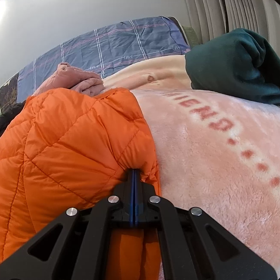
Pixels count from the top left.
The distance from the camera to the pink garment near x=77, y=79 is 13.0 inches.
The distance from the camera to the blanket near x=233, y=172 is 3.6 inches.
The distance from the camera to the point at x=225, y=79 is 7.3 inches.
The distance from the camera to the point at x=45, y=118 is 3.8 inches.
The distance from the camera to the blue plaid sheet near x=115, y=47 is 31.6 inches.
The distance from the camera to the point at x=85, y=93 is 12.3 inches.
